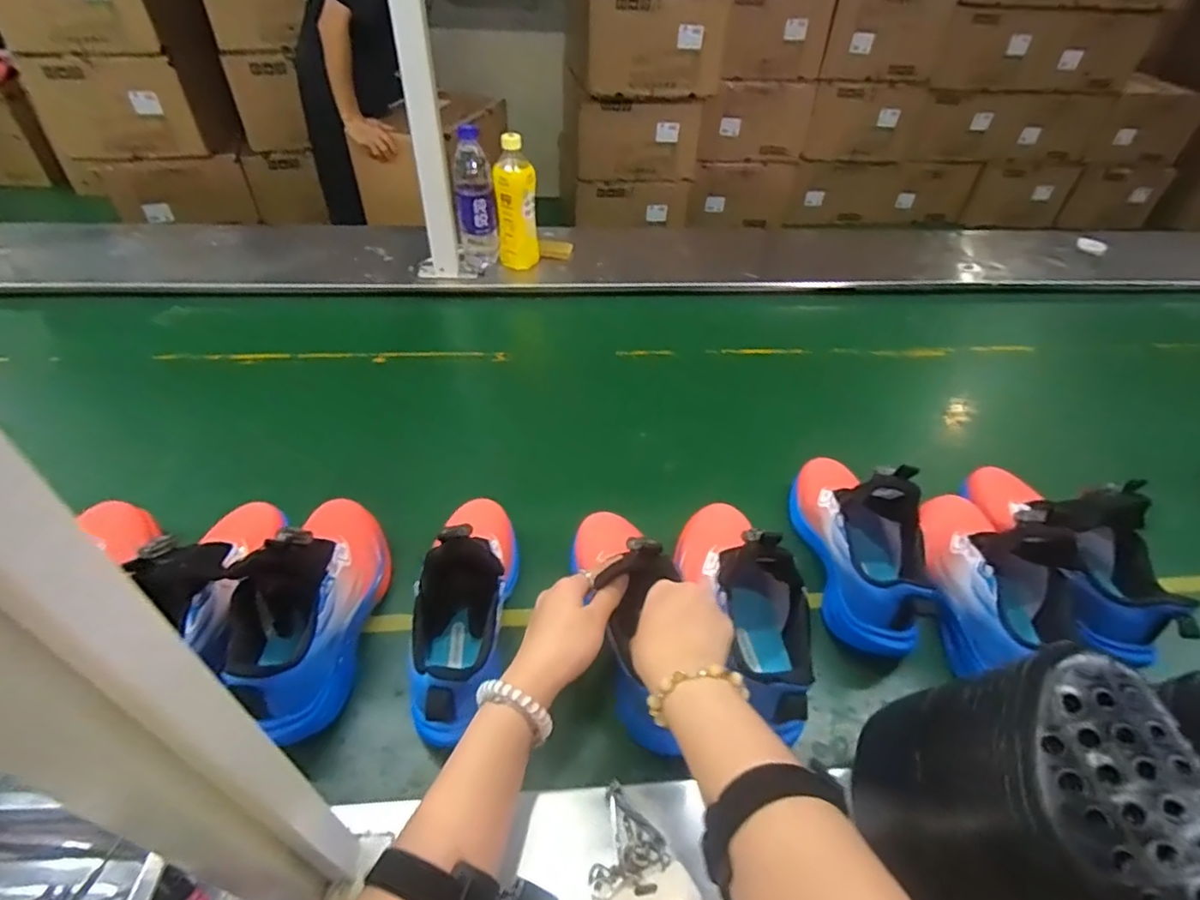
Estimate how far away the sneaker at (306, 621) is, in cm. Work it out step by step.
Edges: (356, 501), (270, 738)
Physical size across the view ≈ 22.4 cm
Apparent size = √((356 − 270)² + (738 − 501)²) = 252 px
Focal length ≈ 590 px
Depth = focal length × physical size ÷ apparent size = 590 × 22.4 ÷ 252 = 52.4 cm
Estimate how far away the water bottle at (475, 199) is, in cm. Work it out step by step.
Edges: (464, 123), (482, 273)
Physical size across the view ≈ 26.3 cm
Apparent size = √((482 − 464)² + (273 − 123)²) = 151 px
Depth = focal length × physical size ÷ apparent size = 590 × 26.3 ÷ 151 = 102.8 cm
